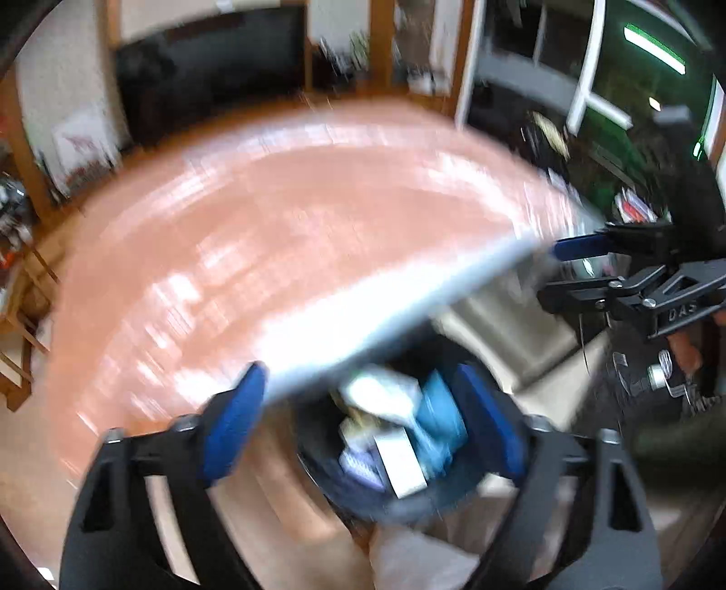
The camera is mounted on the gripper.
the surface at (406,145) range from camera (centimeters):
37.8
camera-to-surface at (546,431) distance (centimeters):
6.5
direct distance the surface at (524,200)–the surface at (534,324) (centimeters):
101.6
shallower of the surface at (537,207) and the surface at (534,324):
surface at (537,207)
the surface at (524,200) z distance from camera (centimeters):
30.8
the surface at (213,157) distance to camera (centimeters):
35.0
